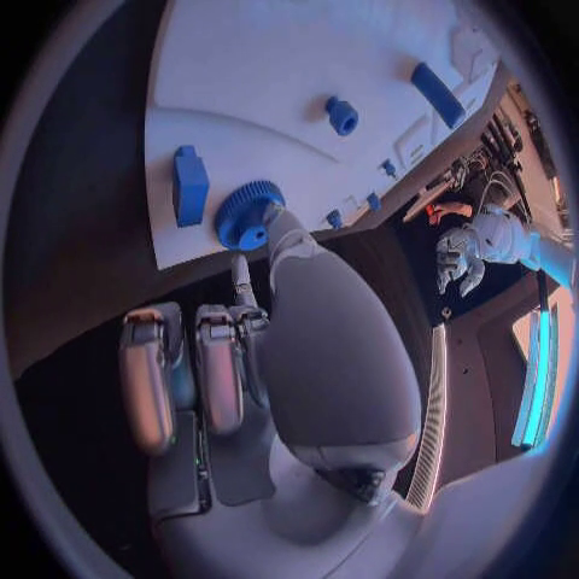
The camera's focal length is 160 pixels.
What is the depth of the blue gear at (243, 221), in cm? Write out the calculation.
Actual span ~ 5.4 cm
Edge pixels: (229, 250), (264, 180)
Span in pixels = sqrt((264 - 229)**2 + (250 - 180)**2) = 78 px
Depth = focal length * actual span / span in pixels = 160 * 5.4 / 78 = 11.1 cm
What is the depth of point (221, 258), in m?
0.192
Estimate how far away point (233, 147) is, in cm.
7.3
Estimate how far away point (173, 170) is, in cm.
6.3
